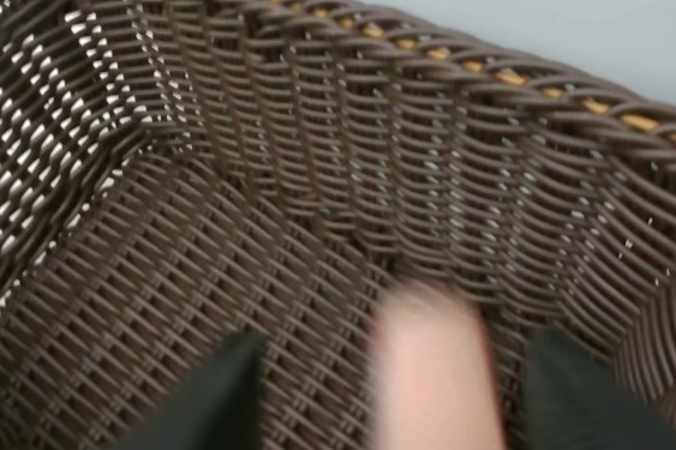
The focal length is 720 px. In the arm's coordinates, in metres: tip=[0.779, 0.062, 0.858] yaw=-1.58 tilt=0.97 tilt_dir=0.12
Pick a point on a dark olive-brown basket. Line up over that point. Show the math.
Dark olive-brown basket: at (172, 132)
Where the gripper would land: below the image
Gap right in the image ~ -0.115 m
Gap up in the image ~ 0.151 m
Image right, in the arm's axes = (cos(yaw), sin(yaw)) = (cos(-1.58), sin(-1.58)) = (-0.009, -1.000)
Image up, in the arm's axes = (-sin(yaw), cos(yaw)) = (1.000, -0.009)
Move = gap right * image right + gap up * image up = -0.115 * (-0.009, -1.000) + 0.151 * (1.000, -0.009) = (0.152, 0.114) m
New position = tip + move = (0.779, 0.062) + (0.152, 0.114) = (0.931, 0.176) m
Length of the move = sqrt(0.152**2 + 0.114**2) = 0.190 m
Lined up already (within 0.02 m)? 0.190 >= 0.02, so no
